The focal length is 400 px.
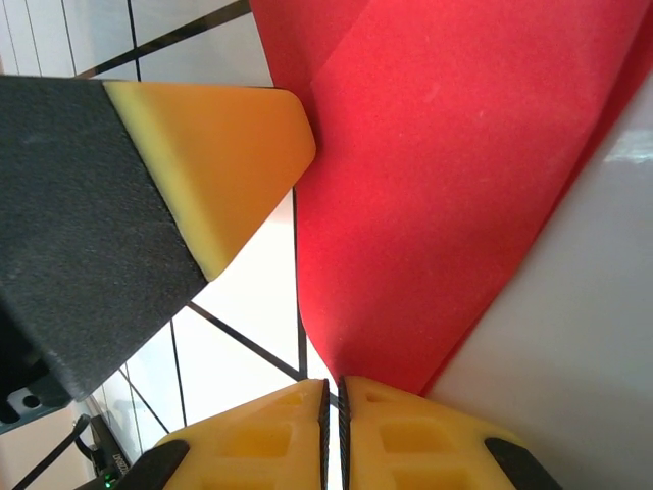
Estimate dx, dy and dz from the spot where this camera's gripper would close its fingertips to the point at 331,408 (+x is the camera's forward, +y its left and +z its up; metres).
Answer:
(0.014, 0.001, -0.008)

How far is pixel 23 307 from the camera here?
6.4 centimetres

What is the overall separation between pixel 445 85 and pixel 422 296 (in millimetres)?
39

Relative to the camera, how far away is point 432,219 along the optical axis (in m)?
0.07

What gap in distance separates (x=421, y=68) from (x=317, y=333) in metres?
0.07

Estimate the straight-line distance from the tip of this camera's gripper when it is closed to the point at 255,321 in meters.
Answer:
0.05

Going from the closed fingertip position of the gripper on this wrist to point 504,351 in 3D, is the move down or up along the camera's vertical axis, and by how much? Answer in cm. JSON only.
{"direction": "up", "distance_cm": 1.7}

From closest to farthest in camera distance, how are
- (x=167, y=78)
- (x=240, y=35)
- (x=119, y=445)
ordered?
(x=240, y=35), (x=167, y=78), (x=119, y=445)

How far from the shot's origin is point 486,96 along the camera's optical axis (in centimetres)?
6.1

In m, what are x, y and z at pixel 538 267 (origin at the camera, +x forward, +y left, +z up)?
(0.062, -0.033, -0.003)

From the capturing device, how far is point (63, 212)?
6.2 centimetres

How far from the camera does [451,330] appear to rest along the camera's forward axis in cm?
7.6

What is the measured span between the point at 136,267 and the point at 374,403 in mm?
49

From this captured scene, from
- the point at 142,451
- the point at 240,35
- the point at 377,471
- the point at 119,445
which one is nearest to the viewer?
the point at 377,471

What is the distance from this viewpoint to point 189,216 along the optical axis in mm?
66

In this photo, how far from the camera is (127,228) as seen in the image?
2.54 inches

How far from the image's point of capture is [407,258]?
80 mm

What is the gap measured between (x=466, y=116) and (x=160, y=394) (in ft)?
0.76

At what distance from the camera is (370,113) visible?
7.8 cm

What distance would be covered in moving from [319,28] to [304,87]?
0.041 ft

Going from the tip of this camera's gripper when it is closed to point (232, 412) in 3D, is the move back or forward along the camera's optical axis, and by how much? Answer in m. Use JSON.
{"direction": "back", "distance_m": 0.021}

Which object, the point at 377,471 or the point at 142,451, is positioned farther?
the point at 142,451

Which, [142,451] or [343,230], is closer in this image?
[343,230]

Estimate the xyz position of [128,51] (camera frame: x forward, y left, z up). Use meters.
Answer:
(0.164, 0.081, 0.081)

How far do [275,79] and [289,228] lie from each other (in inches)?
1.45

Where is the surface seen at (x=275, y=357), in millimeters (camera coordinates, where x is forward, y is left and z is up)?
(126, 16, -34)

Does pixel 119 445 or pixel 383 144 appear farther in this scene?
pixel 119 445
